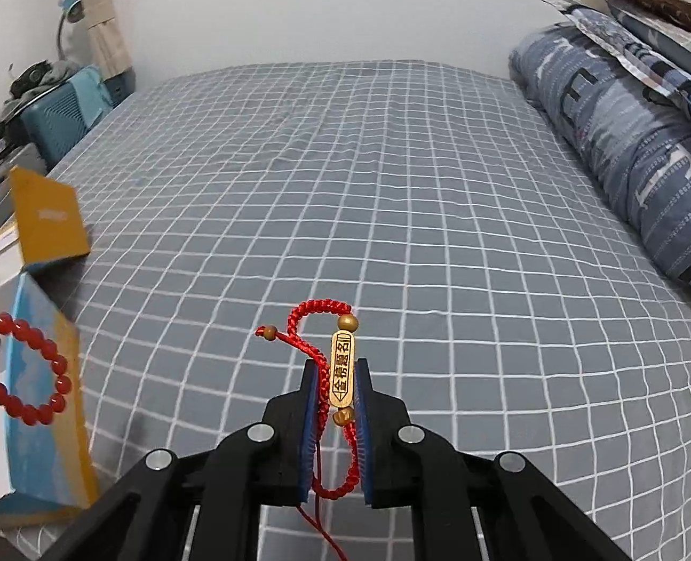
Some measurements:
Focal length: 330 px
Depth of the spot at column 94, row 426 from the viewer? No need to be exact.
Maybe 239 millimetres.

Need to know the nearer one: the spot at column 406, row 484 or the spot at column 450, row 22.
The spot at column 406, row 484 is nearer the lens.

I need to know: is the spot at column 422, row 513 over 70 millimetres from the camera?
nope

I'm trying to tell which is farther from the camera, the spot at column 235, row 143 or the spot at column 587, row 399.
The spot at column 235, row 143 lies farther out.

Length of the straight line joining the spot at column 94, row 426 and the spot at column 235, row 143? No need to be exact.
That's roughly 602 millimetres.

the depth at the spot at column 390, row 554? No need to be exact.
I'd estimate 182 millimetres.

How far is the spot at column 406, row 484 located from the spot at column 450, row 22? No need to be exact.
About 1152 millimetres.

